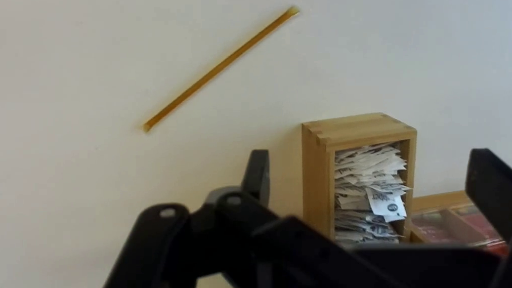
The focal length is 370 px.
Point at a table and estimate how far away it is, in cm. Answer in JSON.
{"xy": [100, 23], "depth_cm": 28.0}
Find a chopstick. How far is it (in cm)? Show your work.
Location: (220, 69)
Edges: (143, 129), (296, 7)
Size in pixels = √((296 − 143)² + (129 − 7)²) = 196 px
Actual size ≈ 16.7 cm
Depth = focal length × actual size ÷ size in pixels = 370 × 16.7 ÷ 196 = 31.5 cm
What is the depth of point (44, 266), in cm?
31.7
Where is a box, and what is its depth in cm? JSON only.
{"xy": [356, 129], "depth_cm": 33.9}
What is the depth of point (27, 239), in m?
0.306
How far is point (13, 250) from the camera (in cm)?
30.5
